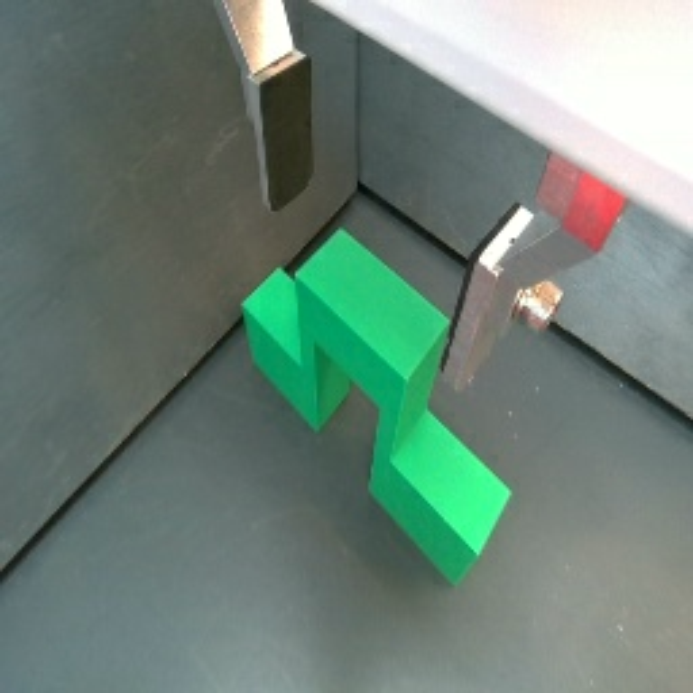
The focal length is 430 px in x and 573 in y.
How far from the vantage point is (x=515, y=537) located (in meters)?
0.23

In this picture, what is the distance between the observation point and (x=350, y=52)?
1.109 ft

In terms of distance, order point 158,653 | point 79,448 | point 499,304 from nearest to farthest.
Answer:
point 499,304 < point 158,653 < point 79,448

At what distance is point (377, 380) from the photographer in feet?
0.58

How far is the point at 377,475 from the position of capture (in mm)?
225

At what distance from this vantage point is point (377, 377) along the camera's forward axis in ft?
0.58

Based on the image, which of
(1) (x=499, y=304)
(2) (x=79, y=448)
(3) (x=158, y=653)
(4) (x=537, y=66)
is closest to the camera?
(4) (x=537, y=66)

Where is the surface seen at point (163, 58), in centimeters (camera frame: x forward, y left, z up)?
(25.5, 10.6, 13.3)

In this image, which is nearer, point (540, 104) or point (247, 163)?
point (540, 104)

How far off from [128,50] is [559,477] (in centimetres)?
31.5

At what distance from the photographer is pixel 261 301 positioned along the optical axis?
248 mm

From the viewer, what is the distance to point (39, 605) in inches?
8.46

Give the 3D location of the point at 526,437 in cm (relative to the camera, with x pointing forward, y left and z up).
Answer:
(26.2, -11.7, -4.1)

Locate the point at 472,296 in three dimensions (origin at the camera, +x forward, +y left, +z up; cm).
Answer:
(11.7, -3.7, 1.1)

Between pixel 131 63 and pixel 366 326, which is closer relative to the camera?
pixel 366 326

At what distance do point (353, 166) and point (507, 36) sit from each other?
290 millimetres

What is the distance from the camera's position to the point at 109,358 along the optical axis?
241 mm

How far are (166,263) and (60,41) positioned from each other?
0.10 metres

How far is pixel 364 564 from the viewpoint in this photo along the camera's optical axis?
8.95 inches

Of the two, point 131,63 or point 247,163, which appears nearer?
point 131,63

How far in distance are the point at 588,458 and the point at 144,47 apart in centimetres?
32.5

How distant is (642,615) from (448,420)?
0.405ft
